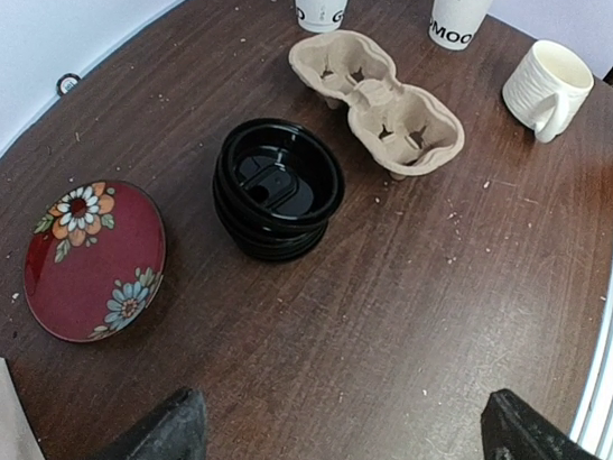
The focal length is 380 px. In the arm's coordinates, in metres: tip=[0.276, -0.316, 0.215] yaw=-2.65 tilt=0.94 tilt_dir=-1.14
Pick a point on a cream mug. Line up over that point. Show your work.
Cream mug: at (547, 89)
Going straight down, the gripper lands at: (323, 412)
Error right in the picture ≈ 0.244 m
Error up in the picture ≈ 0.318 m
Picture right, in the arm's axes = (cos(yaw), sin(yaw)) = (cos(-2.65), sin(-2.65)) = (-0.882, -0.472)
Picture up, in the arm's axes = (-sin(yaw), cos(yaw)) = (0.472, -0.882)
Move = error right × picture right + error up × picture up = 0.244 × (-0.882, -0.472) + 0.318 × (0.472, -0.882) = (-0.065, -0.396) m
Goal = tip + move = (0.276, -0.316) + (-0.065, -0.396) = (0.211, -0.712) m
Distance to move = √((-0.065)² + (-0.396)²) = 0.401 m
Already lined up (within 0.02 m)? 0.401 ≥ 0.02, so no
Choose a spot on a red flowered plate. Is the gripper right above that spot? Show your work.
Red flowered plate: at (96, 249)
Going straight down, the gripper lands at: (323, 412)
Error right in the picture ≈ -0.217 m
Error up in the picture ≈ 0.121 m
Picture right, in the arm's axes = (cos(yaw), sin(yaw)) = (cos(-2.65), sin(-2.65)) = (-0.882, -0.472)
Picture up, in the arm's axes = (-sin(yaw), cos(yaw)) = (0.472, -0.882)
Move = error right × picture right + error up × picture up = -0.217 × (-0.882, -0.472) + 0.121 × (0.472, -0.882) = (0.249, -0.004) m
Goal = tip + move = (0.276, -0.316) + (0.249, -0.004) = (0.525, -0.320) m
Distance to move = √(0.249² + (-0.004)²) = 0.249 m
Lined up (within 0.02 m)? 0.249 ≥ 0.02, so no
